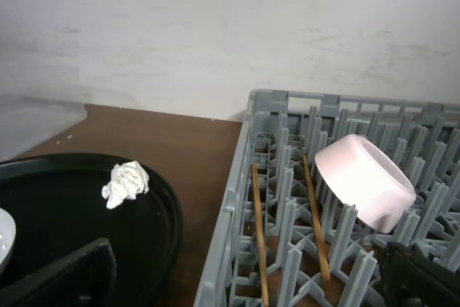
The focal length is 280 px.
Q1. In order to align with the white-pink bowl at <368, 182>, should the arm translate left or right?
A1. Right, judging by the image.

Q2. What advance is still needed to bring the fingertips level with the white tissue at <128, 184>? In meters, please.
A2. 0.249 m along the approach axis.

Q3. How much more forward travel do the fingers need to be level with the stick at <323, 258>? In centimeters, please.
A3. About 14.4 cm along the axis.

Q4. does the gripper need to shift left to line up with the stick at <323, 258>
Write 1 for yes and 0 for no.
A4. 0

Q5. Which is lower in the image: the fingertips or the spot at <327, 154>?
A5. The fingertips are lower in the image.

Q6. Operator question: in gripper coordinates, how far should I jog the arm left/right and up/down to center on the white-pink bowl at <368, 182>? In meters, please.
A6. Move the gripper 0.124 m to the right and 0.071 m down.

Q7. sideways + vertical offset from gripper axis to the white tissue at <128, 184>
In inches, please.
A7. In the tool frame, pointing the fingers straight at the white tissue at <128, 184> calls for a shift of 6.2 in to the left and 4.9 in down.

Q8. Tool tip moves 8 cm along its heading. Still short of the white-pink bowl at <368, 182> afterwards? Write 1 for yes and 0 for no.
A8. 1

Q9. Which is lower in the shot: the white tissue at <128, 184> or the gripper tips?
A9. The gripper tips are lower in the shot.

